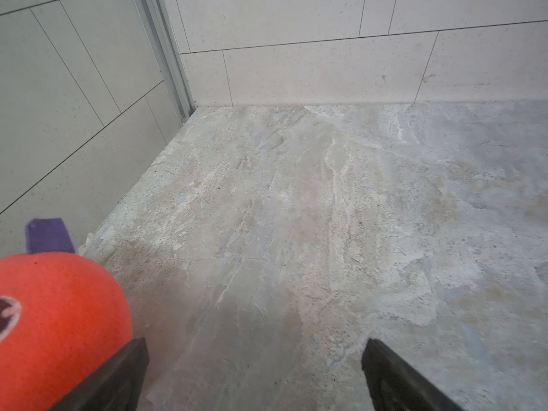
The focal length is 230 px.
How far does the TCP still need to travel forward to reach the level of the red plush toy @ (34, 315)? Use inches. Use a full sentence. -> The red plush toy @ (34, 315) lies ahead of the gripper tips, along the gripper axis, by 0.2 in.
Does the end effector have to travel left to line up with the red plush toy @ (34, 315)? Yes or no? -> Yes.
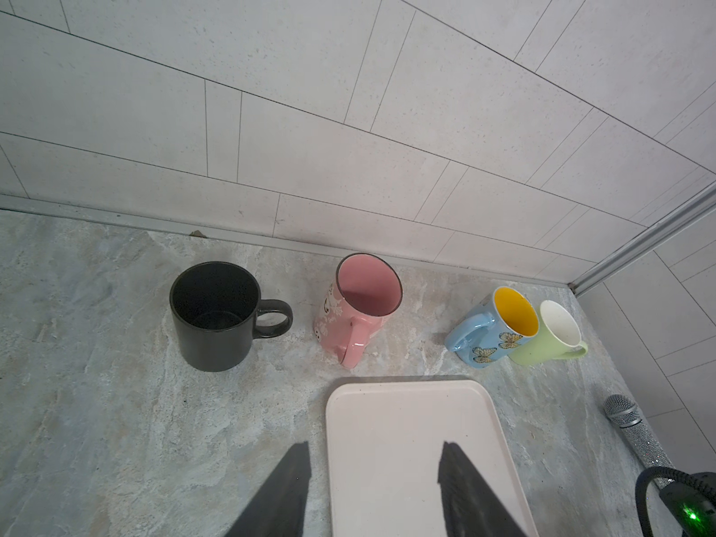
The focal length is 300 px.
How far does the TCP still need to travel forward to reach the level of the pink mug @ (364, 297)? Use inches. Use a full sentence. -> The pink mug @ (364, 297) lies ahead of the gripper tips, along the gripper axis, by 11.9 in.
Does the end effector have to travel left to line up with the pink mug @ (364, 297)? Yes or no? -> Yes.
